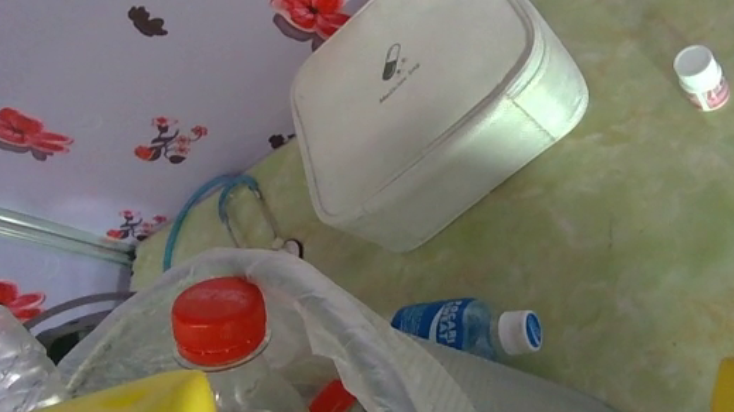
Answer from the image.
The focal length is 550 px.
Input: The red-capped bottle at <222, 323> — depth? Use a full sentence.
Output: The estimated depth of the red-capped bottle at <222, 323> from the camera is 18.0 cm.
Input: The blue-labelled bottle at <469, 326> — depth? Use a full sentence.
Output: The estimated depth of the blue-labelled bottle at <469, 326> from the camera is 39.6 cm.
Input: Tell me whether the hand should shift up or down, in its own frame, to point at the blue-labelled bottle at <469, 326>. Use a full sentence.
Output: In the end effector's frame, the vertical direction toward the blue-labelled bottle at <469, 326> is down.
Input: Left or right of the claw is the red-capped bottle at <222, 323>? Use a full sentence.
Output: To line up with the red-capped bottle at <222, 323>, the gripper must shift left.
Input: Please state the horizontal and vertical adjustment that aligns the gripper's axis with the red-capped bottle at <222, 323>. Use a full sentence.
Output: To line the gripper up with the red-capped bottle at <222, 323> in its own frame, it should move 7.7 cm left and 4.8 cm down.
